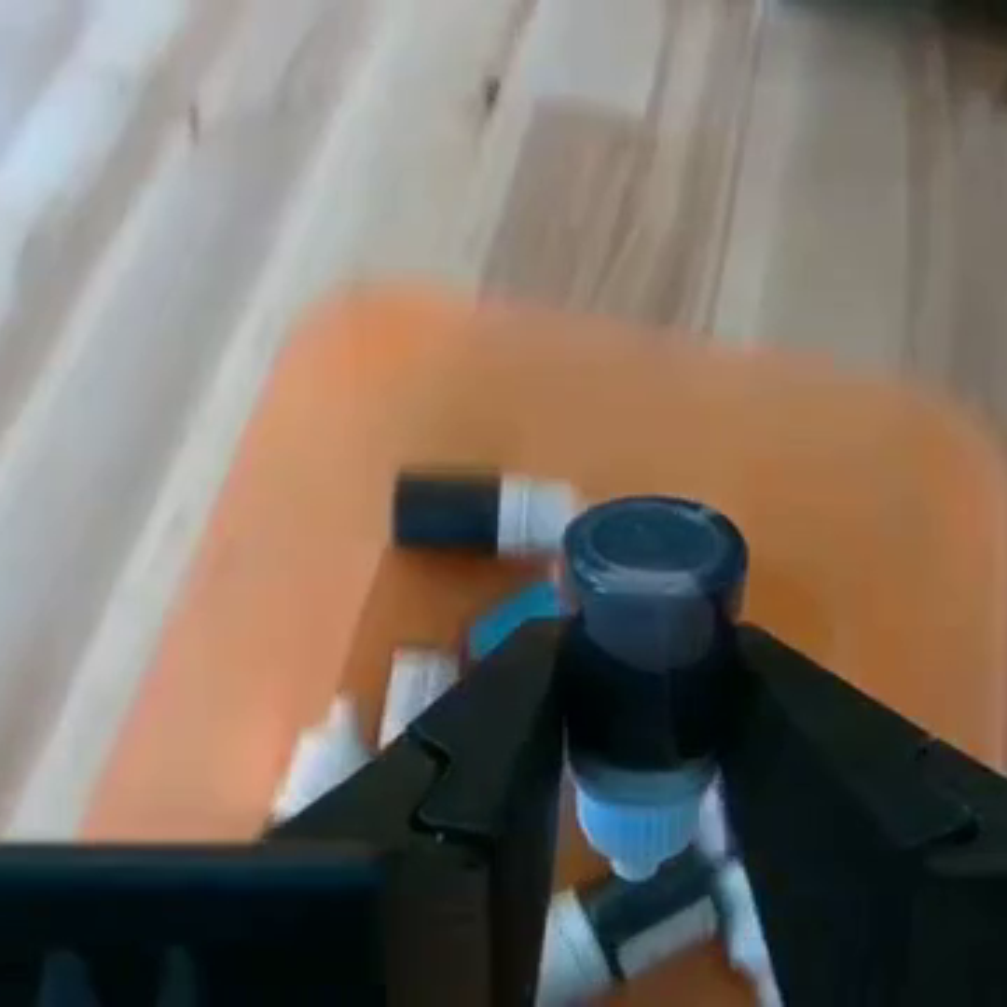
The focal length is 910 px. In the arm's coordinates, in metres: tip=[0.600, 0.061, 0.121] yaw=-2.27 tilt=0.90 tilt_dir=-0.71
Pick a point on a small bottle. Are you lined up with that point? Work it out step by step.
Small bottle: at (647, 622)
Where the gripper would land if lowered vertically: (654, 669)
Error right in the image: about -0.003 m
Error up in the image: about -0.004 m
Image right, in the arm's axes = (cos(yaw), sin(yaw)) = (cos(-2.27), sin(-2.27)) = (-0.644, -0.765)
Image up, in the arm's axes = (-sin(yaw), cos(yaw)) = (0.765, -0.644)
Move = error right * image right + error up * image up = -0.003 * (-0.644, -0.765) + (-0.004) * (0.765, -0.644) = (-0.001, 0.005) m
New position = tip + move = (0.600, 0.061) + (-0.001, 0.005) = (0.599, 0.066) m
Distance to move = sqrt((-0.001)^2 + 0.005^2) = 0.005 m
Lined up (within 0.02 m)? 0.005 < 0.02, so yes
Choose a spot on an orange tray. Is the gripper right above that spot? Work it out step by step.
Orange tray: at (902, 563)
Where the gripper would land if lowered vertically: (654, 669)
Error right in the image: about 0.071 m
Error up in the image: about 0.062 m
Image right, in the arm's axes = (cos(yaw), sin(yaw)) = (cos(-2.27), sin(-2.27)) = (-0.644, -0.765)
Image up, in the arm's axes = (-sin(yaw), cos(yaw)) = (0.765, -0.644)
Move = error right * image right + error up * image up = 0.071 * (-0.644, -0.765) + 0.062 * (0.765, -0.644) = (0.002, -0.094) m
New position = tip + move = (0.600, 0.061) + (0.002, -0.094) = (0.602, -0.033) m
Distance to move = sqrt(0.002^2 + (-0.094)^2) = 0.094 m
Lined up (within 0.02 m)? 0.094 >= 0.02, so no
